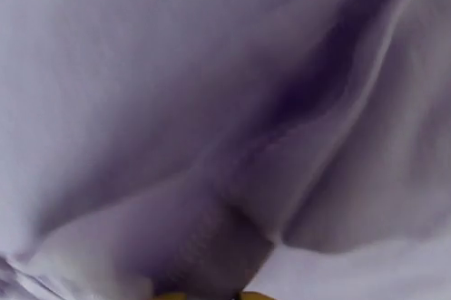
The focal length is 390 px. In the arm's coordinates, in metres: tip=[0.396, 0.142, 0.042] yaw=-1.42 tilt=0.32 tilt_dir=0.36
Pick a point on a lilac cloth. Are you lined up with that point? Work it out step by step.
Lilac cloth: pixel (196, 49)
Going straight down, the gripper lands at: (236, 243)
Offset right in the image ~ -0.011 m
Offset up in the image ~ 0.061 m
Image right, in the arm's axes = (cos(yaw), sin(yaw)) = (cos(-1.42), sin(-1.42)) = (0.150, -0.989)
Image up, in the arm's axes = (-sin(yaw), cos(yaw)) = (0.989, 0.150)
Move = offset right * image right + offset up * image up = -0.011 * (0.150, -0.989) + 0.061 * (0.989, 0.150) = (0.059, 0.020) m
Target = tip + move = (0.396, 0.142) + (0.059, 0.020) = (0.455, 0.162) m
Length of the move = sqrt(0.059**2 + 0.020**2) = 0.062 m
Lined up (within 0.02 m)? 0.062 >= 0.02, so no
